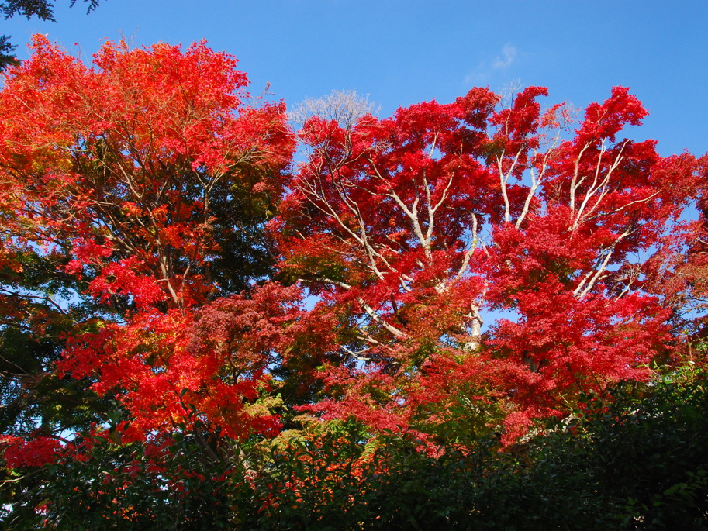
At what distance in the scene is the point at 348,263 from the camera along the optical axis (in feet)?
47.0

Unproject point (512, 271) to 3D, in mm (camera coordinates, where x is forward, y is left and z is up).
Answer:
(10973, -3143, -122)

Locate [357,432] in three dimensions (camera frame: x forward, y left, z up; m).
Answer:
(9.34, -0.05, -2.82)

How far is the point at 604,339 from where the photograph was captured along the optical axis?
9.59m

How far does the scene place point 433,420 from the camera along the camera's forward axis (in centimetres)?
802

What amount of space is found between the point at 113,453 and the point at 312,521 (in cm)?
157

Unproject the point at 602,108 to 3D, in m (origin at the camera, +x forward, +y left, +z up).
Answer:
(16.55, -7.39, 4.67)

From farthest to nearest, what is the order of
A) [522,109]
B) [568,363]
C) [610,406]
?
[522,109] → [568,363] → [610,406]

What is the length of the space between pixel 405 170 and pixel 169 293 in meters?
7.51

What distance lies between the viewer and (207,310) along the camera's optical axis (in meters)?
9.89

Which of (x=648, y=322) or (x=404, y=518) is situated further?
(x=648, y=322)

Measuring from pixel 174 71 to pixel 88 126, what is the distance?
7.91 feet

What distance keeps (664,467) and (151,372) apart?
30.2 ft

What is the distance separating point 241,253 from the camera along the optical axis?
1669 centimetres

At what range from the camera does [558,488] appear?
3.83 m

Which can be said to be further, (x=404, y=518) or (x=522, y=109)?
(x=522, y=109)

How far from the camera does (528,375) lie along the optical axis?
28.6 ft

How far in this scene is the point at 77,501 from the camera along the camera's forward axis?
3.41 m

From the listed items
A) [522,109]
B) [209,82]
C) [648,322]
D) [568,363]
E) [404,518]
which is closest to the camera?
[404,518]

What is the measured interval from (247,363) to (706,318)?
9.30 metres

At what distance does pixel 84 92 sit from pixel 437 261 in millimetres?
8838

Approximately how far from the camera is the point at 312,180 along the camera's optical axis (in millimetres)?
15509

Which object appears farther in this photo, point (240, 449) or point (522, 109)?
point (522, 109)
